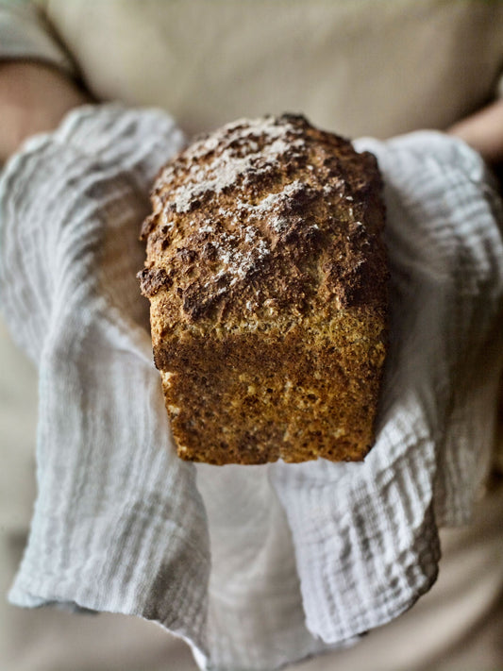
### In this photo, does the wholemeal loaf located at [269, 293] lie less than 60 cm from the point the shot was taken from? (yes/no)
Yes

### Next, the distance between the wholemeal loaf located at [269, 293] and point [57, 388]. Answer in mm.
About 138 mm, straight-line.

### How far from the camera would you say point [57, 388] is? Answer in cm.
Roughly 49.6 cm from the viewpoint.

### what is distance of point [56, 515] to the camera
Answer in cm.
Estimated at 49.3 cm.

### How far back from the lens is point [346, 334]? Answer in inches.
Approximately 17.1 in.

